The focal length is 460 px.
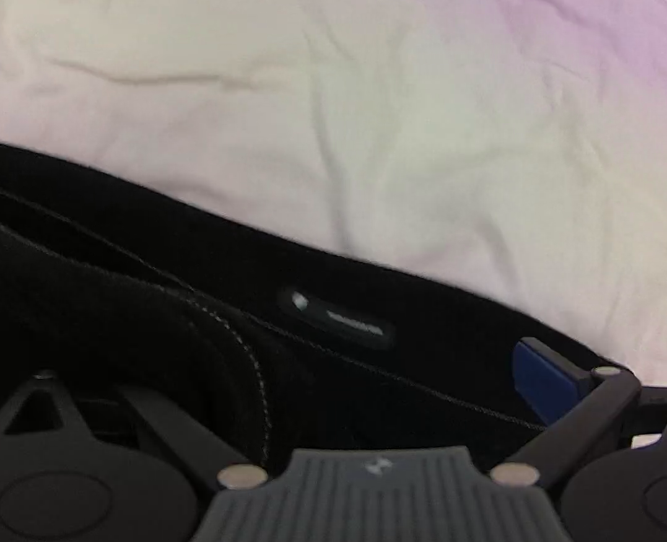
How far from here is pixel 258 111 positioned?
1.016ft

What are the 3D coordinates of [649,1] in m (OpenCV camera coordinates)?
(0.303, -0.257, 0.305)

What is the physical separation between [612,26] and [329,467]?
43.0 cm

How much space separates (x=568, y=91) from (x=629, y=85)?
2.66 inches

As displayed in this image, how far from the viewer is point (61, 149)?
30.1cm

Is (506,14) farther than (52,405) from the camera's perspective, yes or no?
Yes

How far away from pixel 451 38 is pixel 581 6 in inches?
5.47

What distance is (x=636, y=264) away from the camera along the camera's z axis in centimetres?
28.3

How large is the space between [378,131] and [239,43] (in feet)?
0.429

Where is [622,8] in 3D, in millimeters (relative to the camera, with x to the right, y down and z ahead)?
(266, -241, 309)

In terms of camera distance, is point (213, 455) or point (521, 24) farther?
point (521, 24)

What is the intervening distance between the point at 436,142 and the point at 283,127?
4.27 inches

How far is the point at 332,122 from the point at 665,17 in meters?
0.349

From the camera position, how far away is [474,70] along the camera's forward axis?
1.026 feet

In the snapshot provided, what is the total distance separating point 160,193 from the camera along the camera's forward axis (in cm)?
29.5

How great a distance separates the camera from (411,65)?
315 millimetres

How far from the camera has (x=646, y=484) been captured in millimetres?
48

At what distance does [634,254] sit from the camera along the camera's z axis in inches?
11.19

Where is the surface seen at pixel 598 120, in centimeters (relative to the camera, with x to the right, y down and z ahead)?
(20.8, -11.6, 30.2)

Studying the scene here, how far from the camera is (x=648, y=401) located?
7.3 centimetres
